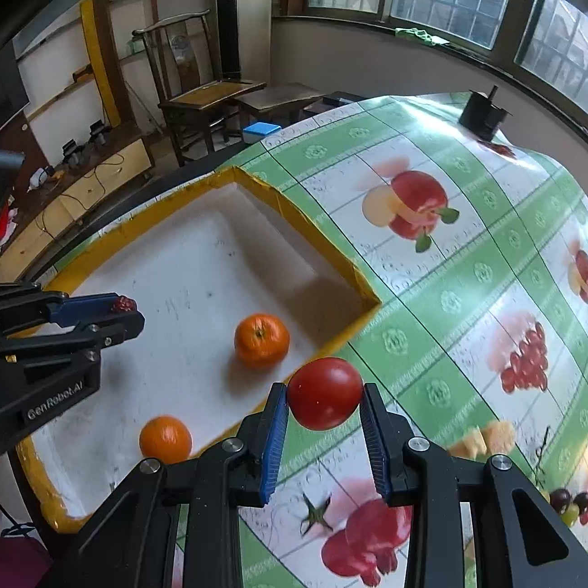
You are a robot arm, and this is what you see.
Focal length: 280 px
The real-world width of the tomato is close to 3.3 cm.
Relative to the camera, the tomato sits at a depth of 10.7 cm.
The estimated depth of the bench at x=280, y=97 from the camera is 93.7 cm.
